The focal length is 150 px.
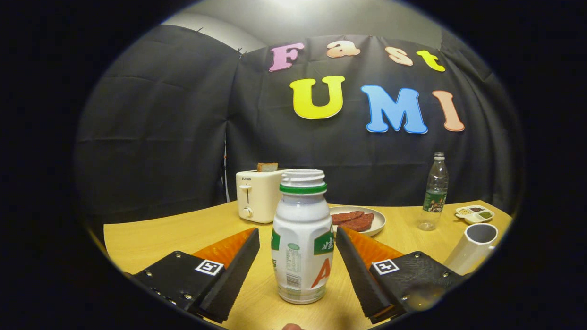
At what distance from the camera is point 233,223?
1.267 ft

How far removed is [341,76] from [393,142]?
19.54 inches

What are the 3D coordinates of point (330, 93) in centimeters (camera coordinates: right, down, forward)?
(19.0, -43.1, 71.7)

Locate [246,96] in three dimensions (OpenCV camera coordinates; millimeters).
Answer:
(-302, -501, 868)

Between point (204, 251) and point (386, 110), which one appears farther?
point (386, 110)

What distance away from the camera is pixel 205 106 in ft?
2.529

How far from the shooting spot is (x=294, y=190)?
115mm

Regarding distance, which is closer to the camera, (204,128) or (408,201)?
(408,201)

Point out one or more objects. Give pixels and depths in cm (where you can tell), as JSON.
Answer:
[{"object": "small divided dish", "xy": [474, 213]}, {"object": "cream toaster", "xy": [257, 195], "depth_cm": 38.3}, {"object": "wooden table", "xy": [183, 229], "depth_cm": 28.6}, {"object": "clear water bottle", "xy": [434, 191]}, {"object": "white cup", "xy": [472, 247]}, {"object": "white juice bottle", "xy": [302, 239]}]

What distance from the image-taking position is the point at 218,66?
77.4 centimetres

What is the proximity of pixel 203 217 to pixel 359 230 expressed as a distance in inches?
17.58

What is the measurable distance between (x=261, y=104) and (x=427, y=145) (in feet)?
3.100

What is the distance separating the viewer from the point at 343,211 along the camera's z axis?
1.437ft

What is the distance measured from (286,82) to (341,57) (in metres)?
0.397

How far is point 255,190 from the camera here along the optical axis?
386 millimetres

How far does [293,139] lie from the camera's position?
2.565 feet

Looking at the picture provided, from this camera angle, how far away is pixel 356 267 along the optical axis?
75 millimetres

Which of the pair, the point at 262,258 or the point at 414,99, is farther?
the point at 414,99
